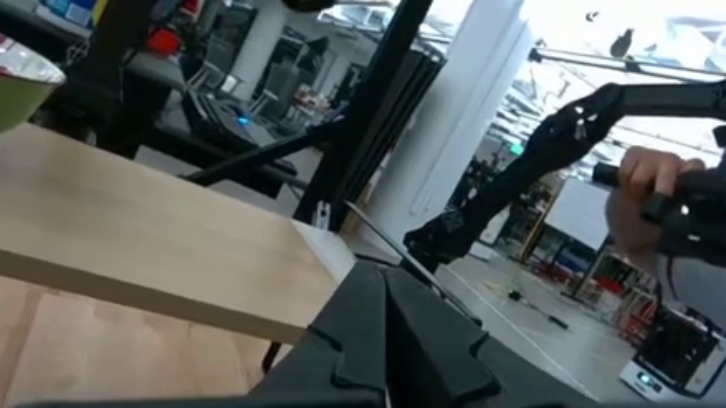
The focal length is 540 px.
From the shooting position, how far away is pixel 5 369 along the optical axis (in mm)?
351

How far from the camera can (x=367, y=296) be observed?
8.8 cm

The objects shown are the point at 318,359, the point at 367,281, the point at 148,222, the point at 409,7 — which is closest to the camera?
the point at 318,359

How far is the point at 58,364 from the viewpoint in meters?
0.380

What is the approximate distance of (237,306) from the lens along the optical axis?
27.2 centimetres

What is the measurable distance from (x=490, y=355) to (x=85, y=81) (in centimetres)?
69.8

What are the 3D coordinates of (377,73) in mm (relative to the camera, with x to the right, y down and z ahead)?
(21, -200, 817)

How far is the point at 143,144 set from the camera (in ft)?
3.361

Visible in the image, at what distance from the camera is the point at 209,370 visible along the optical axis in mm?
455

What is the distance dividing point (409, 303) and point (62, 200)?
0.263m

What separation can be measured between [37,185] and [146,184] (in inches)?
3.45

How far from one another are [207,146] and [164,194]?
0.746m

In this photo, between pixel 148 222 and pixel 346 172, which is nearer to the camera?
pixel 148 222

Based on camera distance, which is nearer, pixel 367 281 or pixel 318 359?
pixel 318 359

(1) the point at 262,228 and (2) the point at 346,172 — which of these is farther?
(2) the point at 346,172

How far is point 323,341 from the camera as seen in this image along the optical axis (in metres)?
0.071

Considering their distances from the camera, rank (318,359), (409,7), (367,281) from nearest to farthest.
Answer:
(318,359), (367,281), (409,7)

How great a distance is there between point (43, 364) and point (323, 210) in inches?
20.24

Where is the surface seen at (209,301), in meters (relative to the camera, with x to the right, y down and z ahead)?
(-0.077, 0.048, 0.263)

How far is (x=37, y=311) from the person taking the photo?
420 millimetres

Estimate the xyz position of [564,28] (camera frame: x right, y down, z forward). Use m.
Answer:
(1.545, -1.350, 4.155)

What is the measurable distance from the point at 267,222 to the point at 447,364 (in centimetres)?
36.4

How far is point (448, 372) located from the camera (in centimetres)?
6.6
